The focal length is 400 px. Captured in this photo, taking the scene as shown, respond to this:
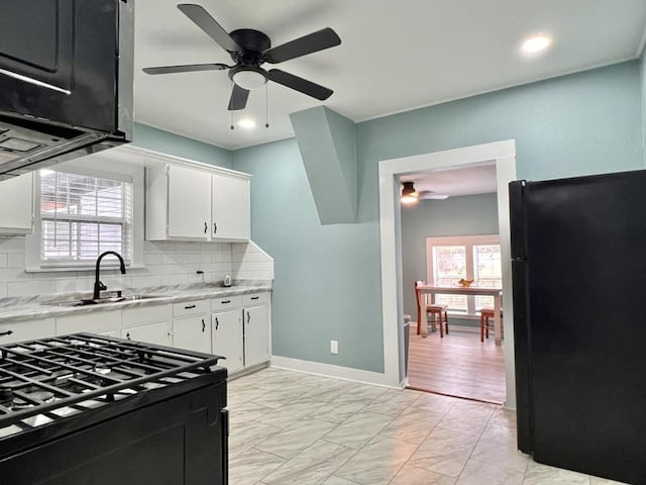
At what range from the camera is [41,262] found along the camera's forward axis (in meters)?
3.23

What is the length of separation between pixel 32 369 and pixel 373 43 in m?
2.49

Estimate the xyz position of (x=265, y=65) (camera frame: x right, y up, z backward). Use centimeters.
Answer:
(-40, 125, -285)

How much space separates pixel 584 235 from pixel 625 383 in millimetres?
823

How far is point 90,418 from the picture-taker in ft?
2.63

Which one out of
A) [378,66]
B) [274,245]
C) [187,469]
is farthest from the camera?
[274,245]

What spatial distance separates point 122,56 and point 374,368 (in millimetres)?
3636

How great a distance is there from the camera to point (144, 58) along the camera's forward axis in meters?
2.76

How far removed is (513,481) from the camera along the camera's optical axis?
2238 mm

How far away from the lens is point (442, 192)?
7.07m

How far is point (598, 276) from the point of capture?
2.27 m

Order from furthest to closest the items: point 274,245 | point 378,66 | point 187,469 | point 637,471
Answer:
point 274,245, point 378,66, point 637,471, point 187,469

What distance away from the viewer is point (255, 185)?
482cm

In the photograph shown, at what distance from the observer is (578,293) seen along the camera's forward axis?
2.32 meters

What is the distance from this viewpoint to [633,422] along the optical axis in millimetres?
2170

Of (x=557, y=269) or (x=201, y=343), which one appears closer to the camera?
(x=557, y=269)

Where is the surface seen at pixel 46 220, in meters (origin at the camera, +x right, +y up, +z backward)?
(-2.27, 0.18, -3.32)

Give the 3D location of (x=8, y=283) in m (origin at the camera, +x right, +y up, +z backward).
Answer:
(-2.37, -0.31, -3.04)

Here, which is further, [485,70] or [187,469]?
[485,70]

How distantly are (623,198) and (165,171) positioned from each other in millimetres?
3623

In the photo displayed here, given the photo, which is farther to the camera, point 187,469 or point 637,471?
point 637,471

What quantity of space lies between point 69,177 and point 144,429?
10.9 feet

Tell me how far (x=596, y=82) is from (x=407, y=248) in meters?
5.23
